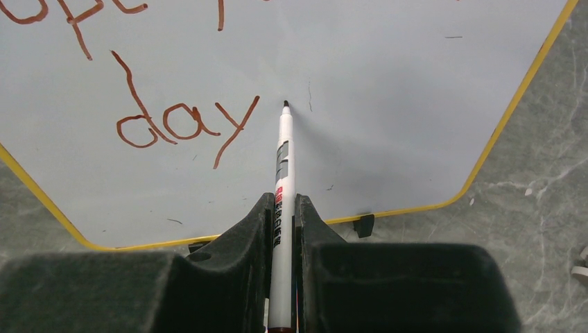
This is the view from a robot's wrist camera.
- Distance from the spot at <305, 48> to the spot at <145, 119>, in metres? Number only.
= 0.105
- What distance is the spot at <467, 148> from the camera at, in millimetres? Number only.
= 245
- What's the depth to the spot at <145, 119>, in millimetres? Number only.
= 182
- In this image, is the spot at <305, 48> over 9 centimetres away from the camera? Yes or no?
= yes
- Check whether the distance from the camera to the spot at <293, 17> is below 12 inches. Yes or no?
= yes
